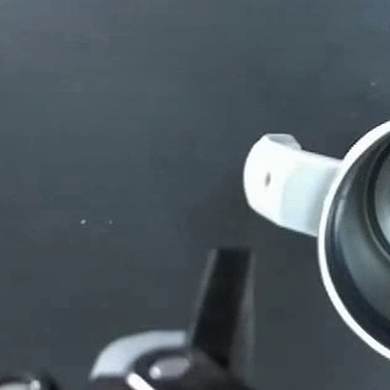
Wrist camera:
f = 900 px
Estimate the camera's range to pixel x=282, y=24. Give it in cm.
51.6

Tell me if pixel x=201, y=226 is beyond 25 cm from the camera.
Yes.

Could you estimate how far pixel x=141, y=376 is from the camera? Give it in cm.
11.6

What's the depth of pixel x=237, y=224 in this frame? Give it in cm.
53.0

